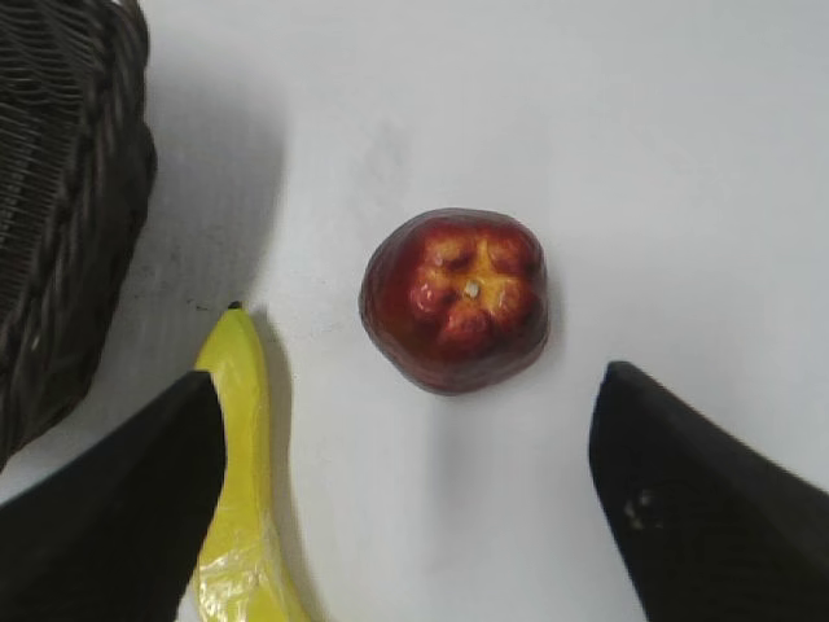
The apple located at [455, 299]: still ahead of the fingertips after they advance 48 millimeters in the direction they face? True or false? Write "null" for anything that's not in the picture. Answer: True
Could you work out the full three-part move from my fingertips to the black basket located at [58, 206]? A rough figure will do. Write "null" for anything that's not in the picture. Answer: Left 91 millimeters, then up 23 millimeters, then forward 64 millimeters
